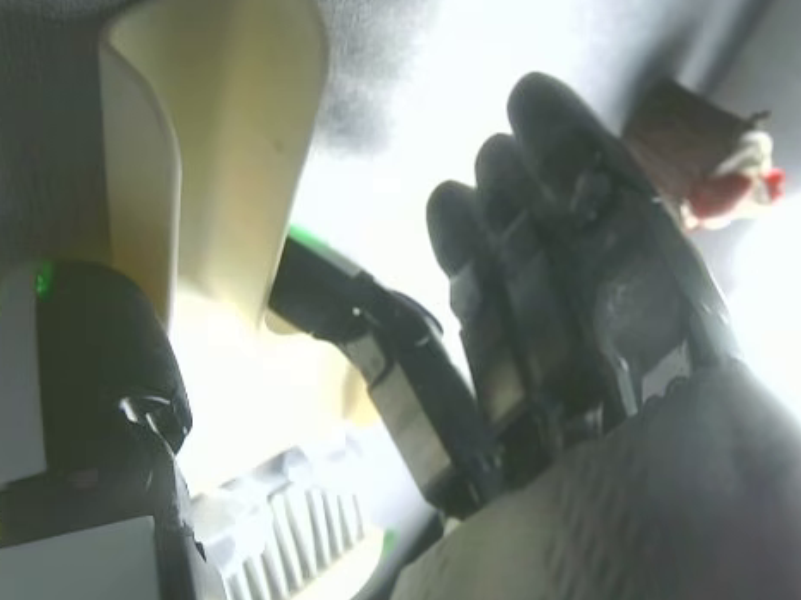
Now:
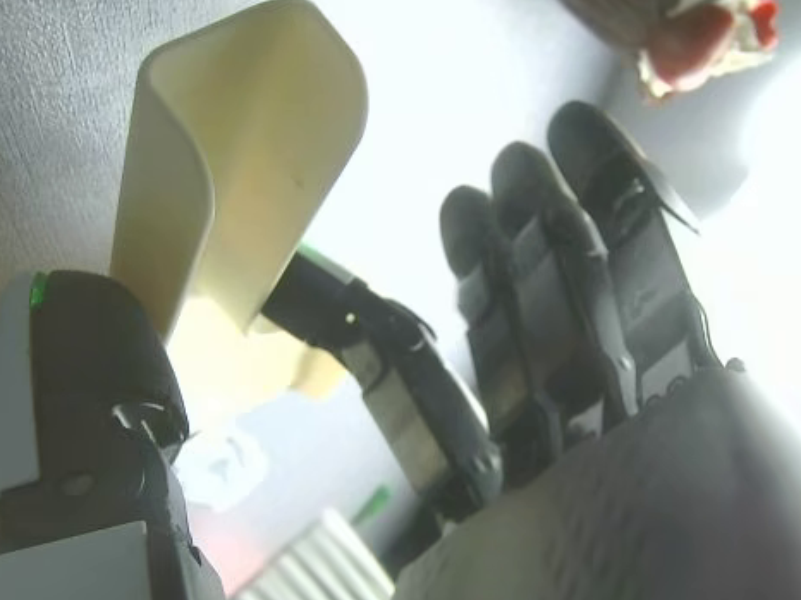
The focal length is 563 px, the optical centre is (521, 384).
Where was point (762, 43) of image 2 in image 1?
[771, 199]
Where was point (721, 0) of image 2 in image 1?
[745, 170]
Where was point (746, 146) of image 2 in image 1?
[747, 262]
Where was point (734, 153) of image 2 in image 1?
[737, 266]
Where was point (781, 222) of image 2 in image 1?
[772, 323]
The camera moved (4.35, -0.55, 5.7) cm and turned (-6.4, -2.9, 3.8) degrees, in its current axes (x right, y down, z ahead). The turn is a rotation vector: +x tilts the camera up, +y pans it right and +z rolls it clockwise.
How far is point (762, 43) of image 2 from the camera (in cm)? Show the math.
In image 1: (771, 199)
Lens distortion: small
Without the rotation = (771, 199) rotated by (6.4, 2.9, -3.8) degrees = (803, 102)
Parallax in y = 102 − 43 = 59 px
Pixels from centre = 102 − 384 = -282 px
Depth = (focal length × move down − pixels from centre × move ahead) ÷ parallax = (563 × (-0.55) − (-282) × 5.7) ÷ 59 = (-309.65 − (-1607.4)) ÷ 59 = 1297.75 ÷ 59 = 22.0 cm
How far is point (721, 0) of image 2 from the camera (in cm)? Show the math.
In image 1: (745, 170)
Lens distortion: small
Without the rotation = (745, 170) rotated by (6.4, 2.9, -3.8) degrees = (774, 72)
Parallax in y = 72 − 0 = 72 px
Pixels from centre = 72 − 384 = -312 px
Depth = (focal length × move down − pixels from centre × move ahead) ÷ parallax = (563 × (-0.55) − (-312) × 5.7) ÷ 72 = (-309.65 − (-1778.4)) ÷ 72 = 1468.75 ÷ 72 = 20.4 cm
